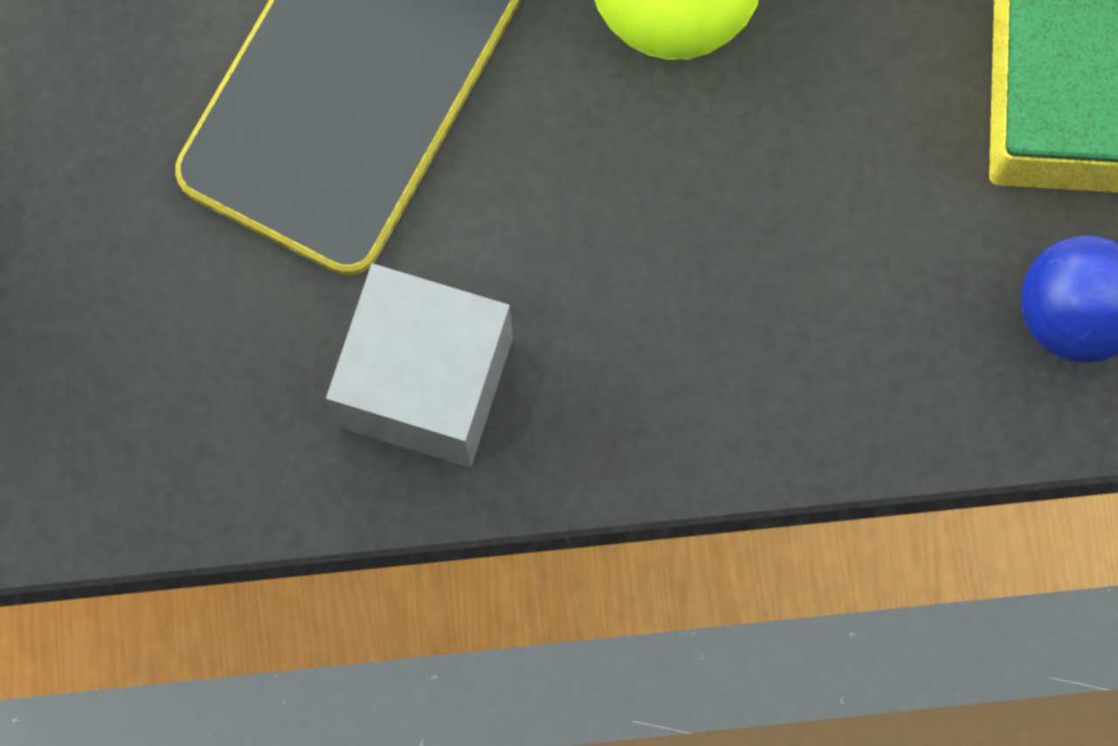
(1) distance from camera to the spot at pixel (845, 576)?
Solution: 179.0 centimeters.
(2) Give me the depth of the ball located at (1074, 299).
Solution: 83.5 centimeters.
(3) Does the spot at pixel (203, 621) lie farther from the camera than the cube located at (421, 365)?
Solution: Yes.
